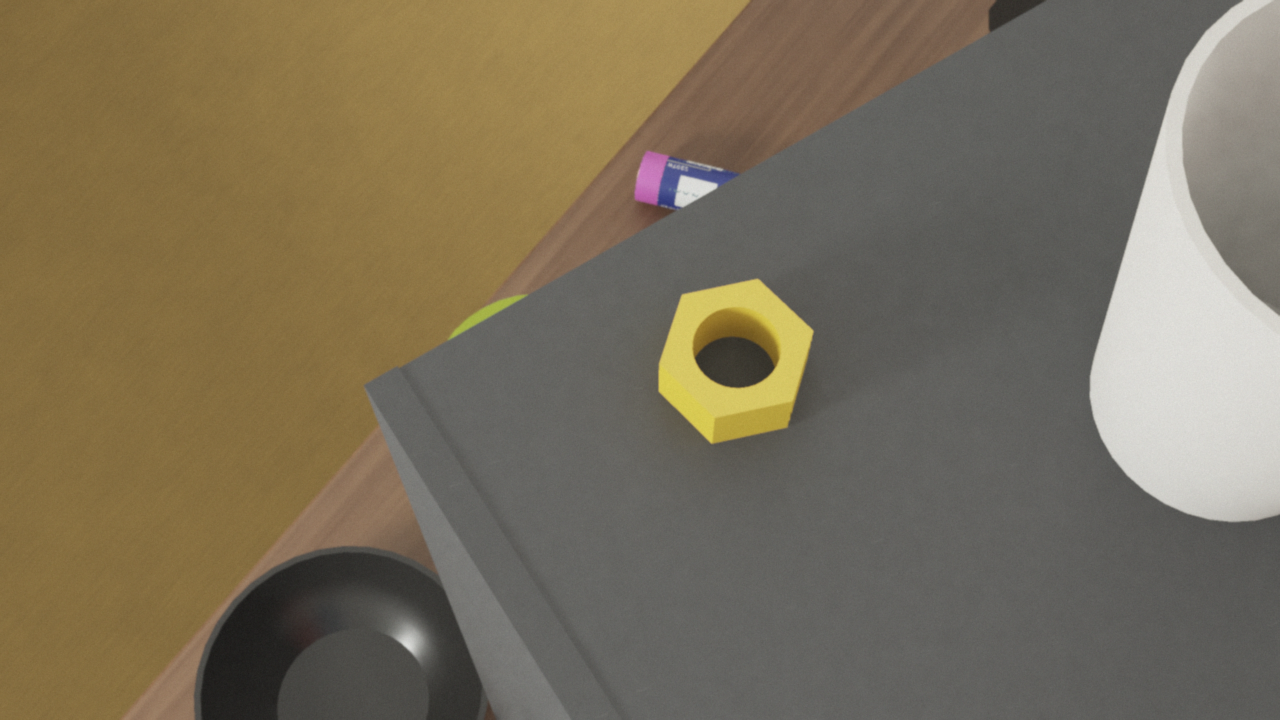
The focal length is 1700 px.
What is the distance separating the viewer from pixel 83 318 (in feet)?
5.77

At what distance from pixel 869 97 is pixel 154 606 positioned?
3.301ft

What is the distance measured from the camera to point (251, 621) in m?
0.78

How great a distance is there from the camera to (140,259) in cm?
178.5

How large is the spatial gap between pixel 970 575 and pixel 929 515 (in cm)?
1.7

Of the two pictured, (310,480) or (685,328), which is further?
(310,480)

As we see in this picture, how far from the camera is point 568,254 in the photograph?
0.88 m

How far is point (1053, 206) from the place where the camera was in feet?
1.41

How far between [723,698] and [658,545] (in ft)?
0.13

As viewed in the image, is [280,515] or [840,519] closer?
[840,519]

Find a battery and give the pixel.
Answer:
(676, 180)

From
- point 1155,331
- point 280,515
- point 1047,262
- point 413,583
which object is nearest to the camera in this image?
point 1155,331

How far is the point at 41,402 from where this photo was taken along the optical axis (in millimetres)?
1720

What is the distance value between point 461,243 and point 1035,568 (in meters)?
1.44

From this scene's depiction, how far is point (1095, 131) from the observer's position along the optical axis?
43.8cm

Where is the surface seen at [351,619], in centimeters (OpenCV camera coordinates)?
(-13.5, 12.1, 79.5)

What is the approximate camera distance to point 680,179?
0.87 metres

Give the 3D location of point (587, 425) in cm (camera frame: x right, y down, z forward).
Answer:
(-1.3, 1.6, 40.6)
